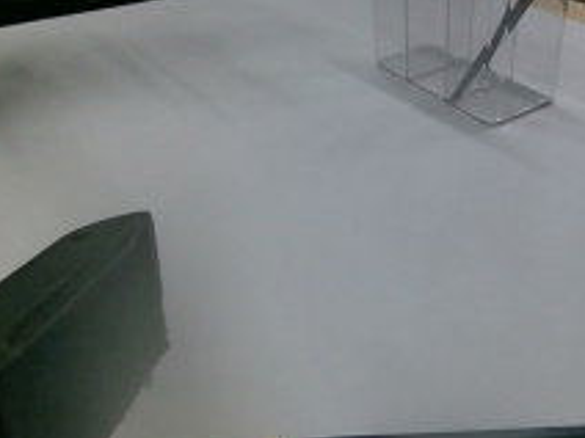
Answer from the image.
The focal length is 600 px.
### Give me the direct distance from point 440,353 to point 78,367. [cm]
17.7 cm

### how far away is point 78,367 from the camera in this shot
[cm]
6.6 cm

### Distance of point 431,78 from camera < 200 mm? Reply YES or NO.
NO

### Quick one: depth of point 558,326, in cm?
22.2 cm

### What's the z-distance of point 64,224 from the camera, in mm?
322 mm

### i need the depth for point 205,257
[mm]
286 mm

